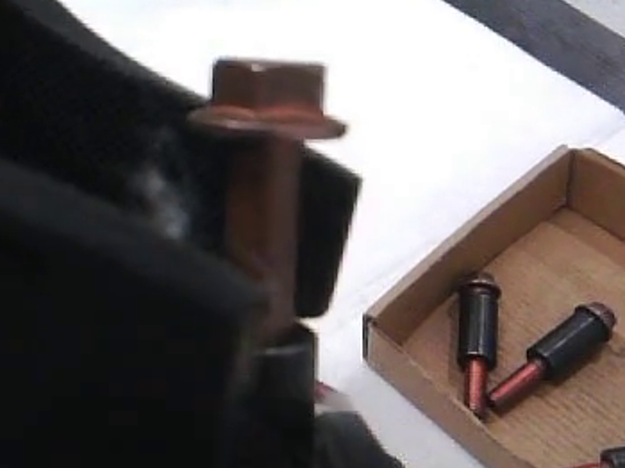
Input: 4 centimetres: is the surface at 16,368 farther than that from the camera?
Output: Yep
Input: 100 centimetres: is the surface at 266,33 farther than that from the camera?
Output: Nope
Input: 90 centimetres: is the surface at 511,4 farther than that from the camera?
Output: Nope
